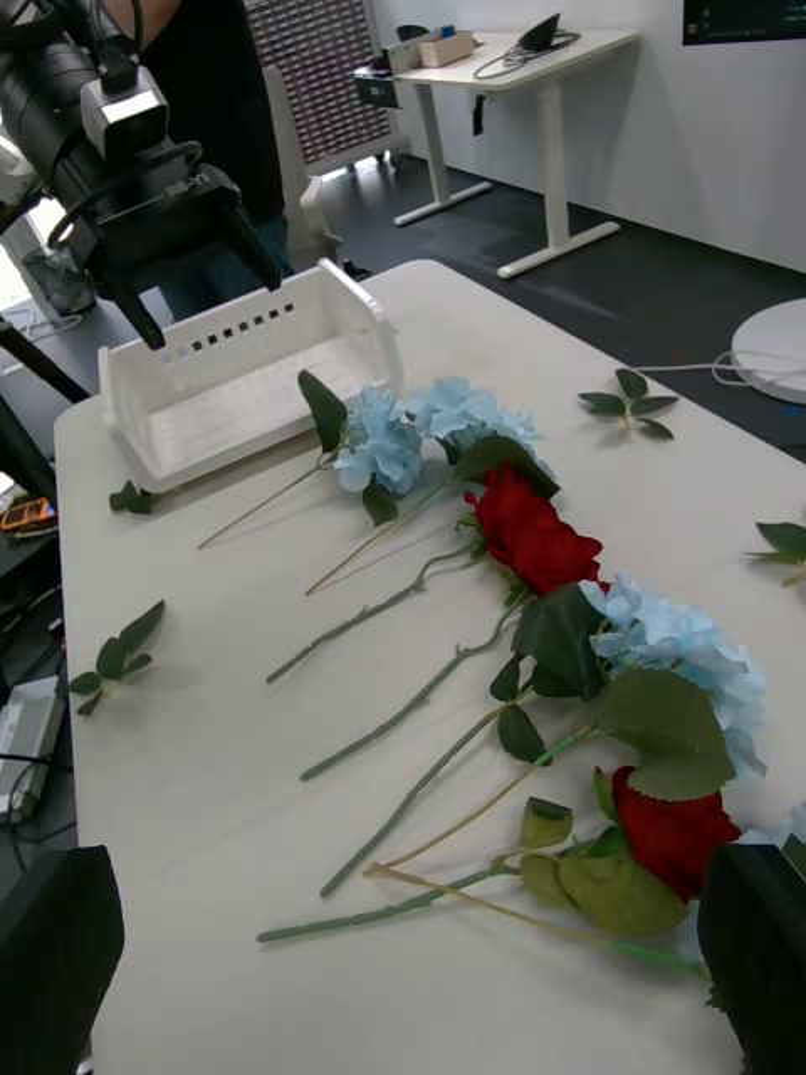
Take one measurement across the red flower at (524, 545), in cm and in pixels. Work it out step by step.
Real size ≈ 6.3 cm
Edge pixels: (507, 565), (555, 510)
Size in the image = √((555 − 507)² + (565 − 510)²) = 73 px
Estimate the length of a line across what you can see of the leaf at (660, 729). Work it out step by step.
Real size ≈ 7.2 cm
Edge pixels: (640, 671), (684, 800)
Size in the image = √((684 − 640)² + (800 − 671)²) = 136 px
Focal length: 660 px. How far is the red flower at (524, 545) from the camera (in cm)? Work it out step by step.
Distance = focal length × real size ÷ size in the image = 660 × 6.3 ÷ 73 = 57.0 cm
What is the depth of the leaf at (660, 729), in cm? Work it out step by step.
Distance = focal length × real size ÷ size in the image = 660 × 7.2 ÷ 136 = 34.9 cm
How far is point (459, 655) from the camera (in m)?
0.561
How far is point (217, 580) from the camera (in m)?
0.708
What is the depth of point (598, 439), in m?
0.724
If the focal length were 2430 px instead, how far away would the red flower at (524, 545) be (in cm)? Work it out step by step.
Distance = focal length × real size ÷ size in the image = 2430 × 6.3 ÷ 73 = 209.7 cm
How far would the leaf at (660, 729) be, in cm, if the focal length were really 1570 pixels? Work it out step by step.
Distance = focal length × real size ÷ size in the image = 1570 × 7.2 ÷ 136 = 83.1 cm
